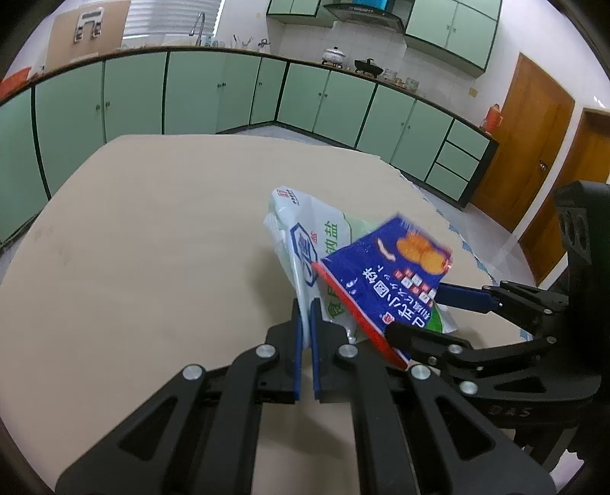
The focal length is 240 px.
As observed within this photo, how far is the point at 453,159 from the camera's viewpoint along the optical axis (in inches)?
65.36

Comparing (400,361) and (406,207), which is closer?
(400,361)

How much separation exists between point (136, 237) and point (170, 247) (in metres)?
0.037

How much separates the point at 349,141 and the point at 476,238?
147.0 cm

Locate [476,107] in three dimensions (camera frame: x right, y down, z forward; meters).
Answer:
(1.794, -1.501, 1.624)

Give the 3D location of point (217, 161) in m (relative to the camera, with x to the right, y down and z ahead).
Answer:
(-0.120, -0.119, 0.284)

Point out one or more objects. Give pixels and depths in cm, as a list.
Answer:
- table (153,236): 16.6 cm

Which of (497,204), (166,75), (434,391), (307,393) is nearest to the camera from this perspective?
(434,391)

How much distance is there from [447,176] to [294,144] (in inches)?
77.20

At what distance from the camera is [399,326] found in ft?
0.390

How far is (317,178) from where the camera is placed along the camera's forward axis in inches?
11.92

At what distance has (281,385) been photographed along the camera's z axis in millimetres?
68

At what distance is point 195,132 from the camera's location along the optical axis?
57.70 inches

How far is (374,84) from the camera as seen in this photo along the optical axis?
1634 mm

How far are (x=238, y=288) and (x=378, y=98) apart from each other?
85.84 inches

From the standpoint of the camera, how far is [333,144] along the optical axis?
2159mm

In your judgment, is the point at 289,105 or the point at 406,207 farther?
the point at 289,105

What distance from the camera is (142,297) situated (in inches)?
4.96
